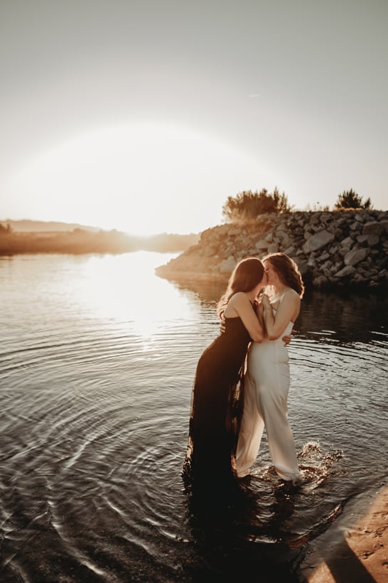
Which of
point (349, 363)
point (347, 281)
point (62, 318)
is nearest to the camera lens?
point (349, 363)

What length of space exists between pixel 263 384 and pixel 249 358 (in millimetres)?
363

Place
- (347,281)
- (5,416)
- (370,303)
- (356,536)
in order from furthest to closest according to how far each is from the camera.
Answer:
(347,281) > (370,303) > (5,416) > (356,536)

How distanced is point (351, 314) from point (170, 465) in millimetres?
14429

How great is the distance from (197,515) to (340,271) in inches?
1028

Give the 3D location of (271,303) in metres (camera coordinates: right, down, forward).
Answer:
(0.97, 0.16, 5.42)

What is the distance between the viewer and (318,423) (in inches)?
296

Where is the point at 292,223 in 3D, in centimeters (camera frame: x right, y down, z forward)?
(794, -544, 3486)

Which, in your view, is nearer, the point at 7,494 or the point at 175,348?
the point at 7,494

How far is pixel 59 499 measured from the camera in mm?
5215

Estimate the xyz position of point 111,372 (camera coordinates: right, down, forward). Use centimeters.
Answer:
(-199, 198, 1044)

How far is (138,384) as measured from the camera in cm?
960

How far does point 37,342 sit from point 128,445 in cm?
768

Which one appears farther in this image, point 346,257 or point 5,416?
point 346,257

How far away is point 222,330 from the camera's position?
17.2 ft

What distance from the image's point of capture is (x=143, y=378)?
9.99 meters

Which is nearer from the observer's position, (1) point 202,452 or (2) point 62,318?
(1) point 202,452

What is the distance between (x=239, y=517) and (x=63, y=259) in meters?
67.9

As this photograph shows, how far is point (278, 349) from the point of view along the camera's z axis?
534cm

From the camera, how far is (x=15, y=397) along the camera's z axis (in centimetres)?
877

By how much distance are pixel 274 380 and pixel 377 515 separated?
1860 millimetres

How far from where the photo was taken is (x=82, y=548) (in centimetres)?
433

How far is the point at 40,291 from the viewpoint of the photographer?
25861 millimetres
